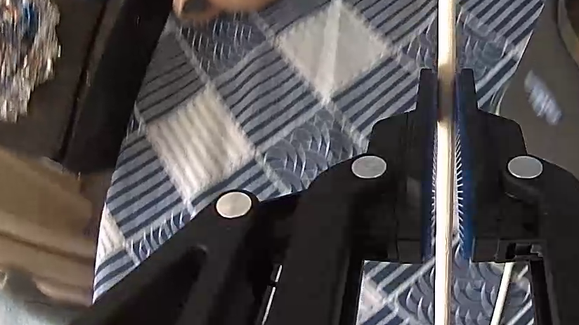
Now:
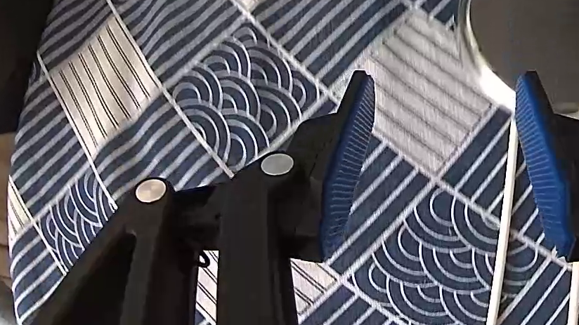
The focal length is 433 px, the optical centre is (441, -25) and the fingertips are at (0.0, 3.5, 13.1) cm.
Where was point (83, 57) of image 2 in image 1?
[179, 118]
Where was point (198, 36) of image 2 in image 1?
[284, 114]
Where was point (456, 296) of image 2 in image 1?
[467, 318]
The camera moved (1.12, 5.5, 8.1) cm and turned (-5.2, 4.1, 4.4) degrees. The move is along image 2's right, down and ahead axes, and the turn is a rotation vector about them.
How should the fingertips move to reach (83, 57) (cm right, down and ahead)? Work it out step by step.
Same point in image 1: (179, 118)
Lens distortion: too large to triangulate
Estimated depth ≈ 21.6 cm
Right of the camera ≈ -24.4 cm
Down from the camera ≈ 5.7 cm
From the fingertips = (right, down, depth) - fingertips = (-24.4, 5.7, 21.6) - (0.0, 3.5, 13.1) = (-24.4, 2.2, 8.5) cm
Would the fingertips close on that exact spot? no
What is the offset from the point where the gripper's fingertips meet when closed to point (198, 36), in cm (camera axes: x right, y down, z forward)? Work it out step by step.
Same point in image 1: (284, 114)
Lens distortion: too large to triangulate
Estimated depth ≈ 23.7 cm
Right of the camera ≈ -15.1 cm
Down from the camera ≈ 3.8 cm
From the fingertips = (right, down, depth) - fingertips = (-15.1, 3.8, 23.7) - (0.0, 3.5, 13.1) = (-15.1, 0.3, 10.6) cm
Would the fingertips close on that exact spot? no
